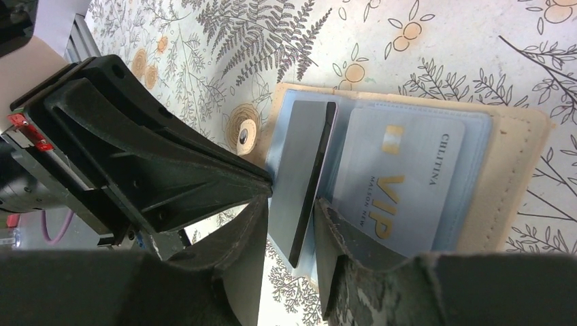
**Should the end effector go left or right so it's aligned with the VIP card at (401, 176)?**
Right, I think.

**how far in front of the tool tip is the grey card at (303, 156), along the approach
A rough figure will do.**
Roughly 1 in ahead of the tips.

